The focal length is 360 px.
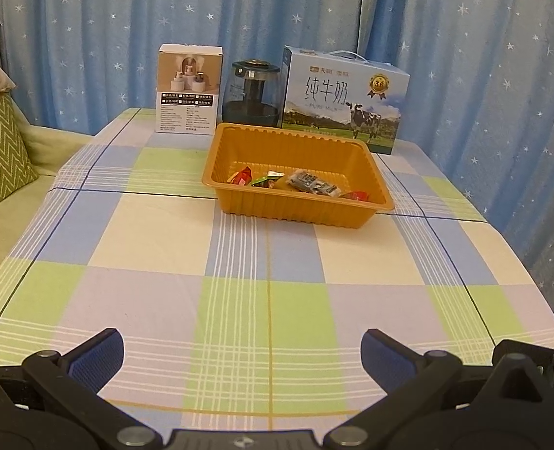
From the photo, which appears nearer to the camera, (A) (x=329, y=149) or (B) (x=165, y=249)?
(B) (x=165, y=249)

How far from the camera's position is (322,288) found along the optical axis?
0.441 metres

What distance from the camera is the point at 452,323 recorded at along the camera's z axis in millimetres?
418

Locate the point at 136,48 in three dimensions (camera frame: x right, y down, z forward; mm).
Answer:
(-452, -593, 1038)

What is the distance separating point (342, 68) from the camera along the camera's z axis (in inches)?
28.59

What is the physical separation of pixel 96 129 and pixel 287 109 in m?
0.889

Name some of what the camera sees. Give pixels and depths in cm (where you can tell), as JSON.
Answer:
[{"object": "dark glass kettle", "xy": [252, 93]}, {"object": "orange plastic tray", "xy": [368, 213], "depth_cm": 52.8}, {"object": "dark grey packet", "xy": [314, 183], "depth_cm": 60.2}, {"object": "white carton", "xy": [188, 89], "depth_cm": 71.8}, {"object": "milk box", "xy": [341, 99], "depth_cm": 76.4}]

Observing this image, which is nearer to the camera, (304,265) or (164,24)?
(304,265)

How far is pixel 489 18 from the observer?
759mm

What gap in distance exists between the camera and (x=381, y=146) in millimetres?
835

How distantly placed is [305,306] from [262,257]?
9.4 centimetres

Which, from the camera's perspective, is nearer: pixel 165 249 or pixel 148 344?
pixel 148 344

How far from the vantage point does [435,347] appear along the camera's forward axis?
38.2 cm

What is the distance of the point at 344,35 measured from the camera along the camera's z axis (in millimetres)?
838

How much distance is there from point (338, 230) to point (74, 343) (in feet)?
1.295

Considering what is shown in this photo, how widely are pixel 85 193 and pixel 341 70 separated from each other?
0.566 metres

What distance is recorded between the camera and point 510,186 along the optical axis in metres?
1.019

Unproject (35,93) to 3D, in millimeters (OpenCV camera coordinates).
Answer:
(-979, -565, 1190)
